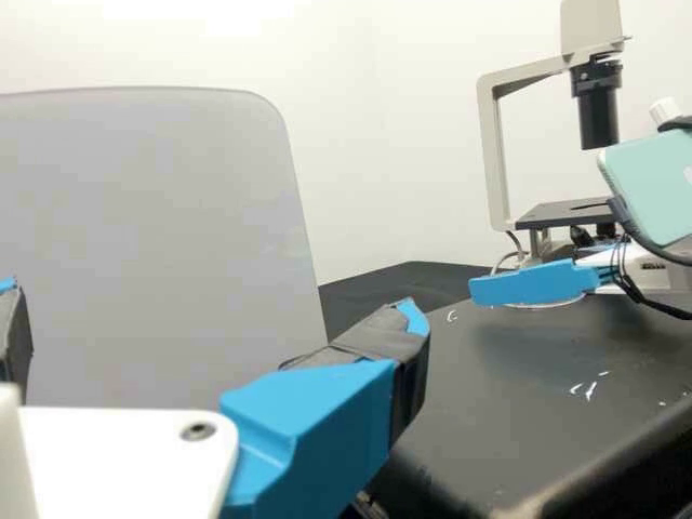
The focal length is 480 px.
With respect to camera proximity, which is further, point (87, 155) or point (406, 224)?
point (406, 224)

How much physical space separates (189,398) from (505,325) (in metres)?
0.235

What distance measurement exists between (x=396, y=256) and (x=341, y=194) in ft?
0.706

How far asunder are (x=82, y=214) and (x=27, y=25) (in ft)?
2.237

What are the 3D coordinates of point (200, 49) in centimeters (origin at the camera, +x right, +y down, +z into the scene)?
(-27.3, -40.5, 93.3)

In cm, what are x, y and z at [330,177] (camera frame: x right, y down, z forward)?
(-3.0, -18.8, 108.7)

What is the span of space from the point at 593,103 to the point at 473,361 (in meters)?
0.336

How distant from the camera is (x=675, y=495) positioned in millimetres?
196

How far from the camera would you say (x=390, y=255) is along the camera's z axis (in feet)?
3.868

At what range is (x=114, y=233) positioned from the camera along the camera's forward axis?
0.325 metres

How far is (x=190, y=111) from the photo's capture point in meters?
0.352

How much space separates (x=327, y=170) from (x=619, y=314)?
2.679 ft

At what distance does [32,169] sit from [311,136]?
31.46 inches

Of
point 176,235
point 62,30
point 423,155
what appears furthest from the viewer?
point 423,155

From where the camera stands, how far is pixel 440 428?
228 mm

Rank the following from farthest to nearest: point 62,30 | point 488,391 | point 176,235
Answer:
point 62,30, point 176,235, point 488,391

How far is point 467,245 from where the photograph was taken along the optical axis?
103.2cm

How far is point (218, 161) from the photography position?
1.190 feet

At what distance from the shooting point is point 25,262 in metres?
0.299

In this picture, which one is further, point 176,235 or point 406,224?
point 406,224

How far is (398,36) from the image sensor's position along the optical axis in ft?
3.513

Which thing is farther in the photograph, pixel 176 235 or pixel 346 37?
pixel 346 37

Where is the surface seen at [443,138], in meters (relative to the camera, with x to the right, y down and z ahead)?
(0.213, -0.260, 1.028)
